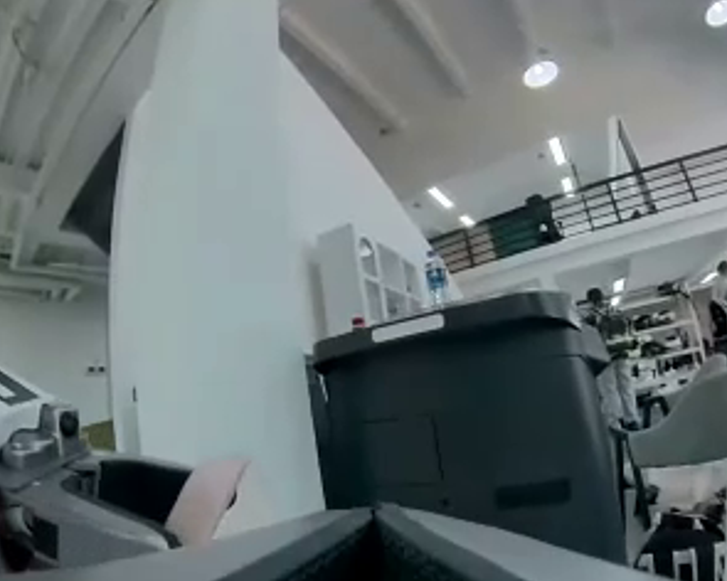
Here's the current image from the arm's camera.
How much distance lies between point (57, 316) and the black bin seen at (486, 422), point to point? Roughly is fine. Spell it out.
four hundred twenty-three centimetres

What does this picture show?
It shows a tilted view of a large indoor workspace with a dark lidded bin, a clear bottle on top of it, a white wall, a chair and a railed balcony behind.

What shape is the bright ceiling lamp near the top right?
The lamp looks round.

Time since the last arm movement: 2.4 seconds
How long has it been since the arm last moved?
It has been 2.4 seconds since the arm last moved.

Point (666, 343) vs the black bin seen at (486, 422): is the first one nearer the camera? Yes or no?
no

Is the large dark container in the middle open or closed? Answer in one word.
Closed

